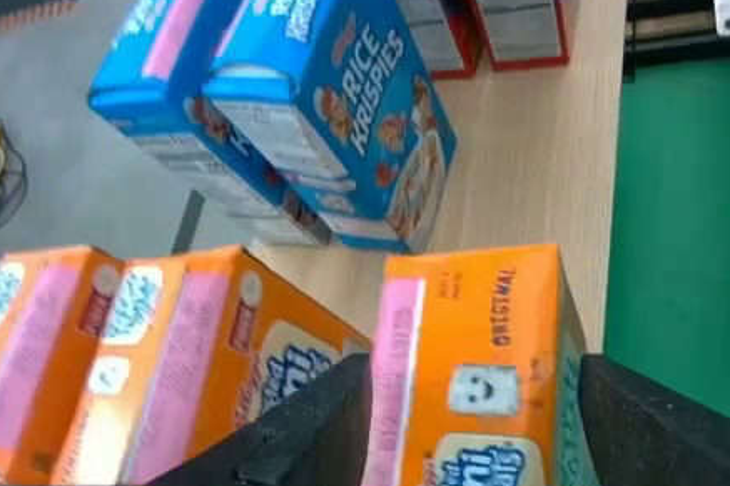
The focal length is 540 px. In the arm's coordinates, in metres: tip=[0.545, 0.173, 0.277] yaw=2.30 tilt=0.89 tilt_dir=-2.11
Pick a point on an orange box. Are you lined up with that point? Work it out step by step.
Orange box: at (463, 428)
Where the gripper would land if lowered vertically: (477, 376)
Error right in the picture: about -0.003 m
Error up in the picture: about -0.011 m
Picture right, in the arm's axes = (cos(yaw), sin(yaw)) = (cos(2.30), sin(2.30)) = (-0.666, 0.746)
Picture up, in the arm's axes = (-sin(yaw), cos(yaw)) = (-0.746, -0.666)
Move = error right * picture right + error up * picture up = -0.003 * (-0.666, 0.746) + (-0.011) * (-0.746, -0.666) = (0.010, 0.005) m
New position = tip + move = (0.545, 0.173) + (0.010, 0.005) = (0.555, 0.178) m
Length of the move = sqrt(0.010^2 + 0.005^2) = 0.011 m
Lined up (within 0.02 m)? 0.011 < 0.02, so yes
